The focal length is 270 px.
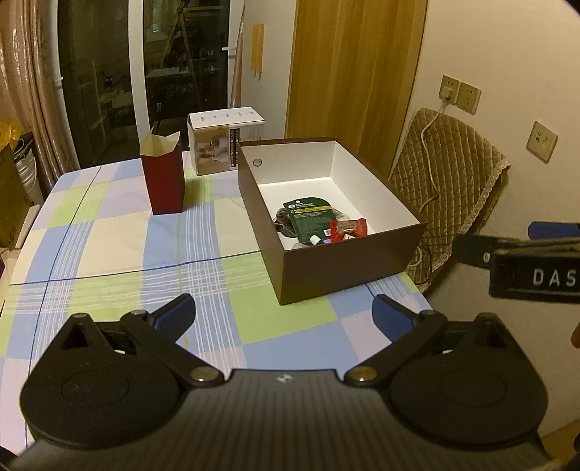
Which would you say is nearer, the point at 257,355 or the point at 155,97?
the point at 257,355

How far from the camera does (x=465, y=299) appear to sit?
801 millimetres

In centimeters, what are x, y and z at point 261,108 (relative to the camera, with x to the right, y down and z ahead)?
(-10.1, -51.8, 106.4)

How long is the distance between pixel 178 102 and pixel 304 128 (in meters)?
1.260

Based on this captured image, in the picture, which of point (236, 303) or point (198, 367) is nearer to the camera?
point (198, 367)

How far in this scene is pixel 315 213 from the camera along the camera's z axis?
0.513m

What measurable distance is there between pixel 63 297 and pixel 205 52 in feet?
5.769

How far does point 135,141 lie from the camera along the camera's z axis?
169.4 centimetres

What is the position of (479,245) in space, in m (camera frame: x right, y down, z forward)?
(0.110, 0.008, 0.125)

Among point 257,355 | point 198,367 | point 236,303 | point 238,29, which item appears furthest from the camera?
point 238,29

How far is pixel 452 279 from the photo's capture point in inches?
33.75

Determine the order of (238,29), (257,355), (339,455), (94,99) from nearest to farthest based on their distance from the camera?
(339,455) → (257,355) → (238,29) → (94,99)

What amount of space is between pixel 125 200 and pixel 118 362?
0.623 meters

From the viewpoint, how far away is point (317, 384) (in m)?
0.056

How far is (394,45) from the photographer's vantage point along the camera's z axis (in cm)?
72.6

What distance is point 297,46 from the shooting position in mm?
661

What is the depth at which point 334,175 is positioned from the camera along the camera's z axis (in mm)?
674

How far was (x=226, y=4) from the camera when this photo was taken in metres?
1.250

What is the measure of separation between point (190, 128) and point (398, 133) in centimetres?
81.3

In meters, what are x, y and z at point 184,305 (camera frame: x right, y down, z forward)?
(-0.049, 0.037, 0.123)

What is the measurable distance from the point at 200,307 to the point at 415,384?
378mm

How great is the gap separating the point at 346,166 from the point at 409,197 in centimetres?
43.8

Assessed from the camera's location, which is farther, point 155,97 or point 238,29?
point 155,97
